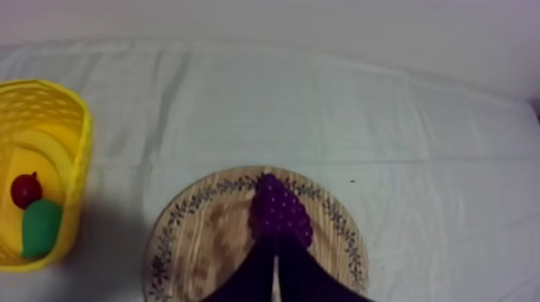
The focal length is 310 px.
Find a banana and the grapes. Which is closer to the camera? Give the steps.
Banana: pixel (37, 148), depth ≈ 37.7 cm
Grapes: pixel (278, 210), depth ≈ 46.4 cm
Compare the depths: 37.7 < 46.4
Closer to the camera: banana
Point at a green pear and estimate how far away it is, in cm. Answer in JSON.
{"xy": [41, 226], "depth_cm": 31.4}
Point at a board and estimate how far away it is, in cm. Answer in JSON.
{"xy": [194, 248], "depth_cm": 42.8}
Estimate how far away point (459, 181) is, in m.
0.579
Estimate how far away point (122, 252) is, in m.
0.388
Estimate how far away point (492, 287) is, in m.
0.503
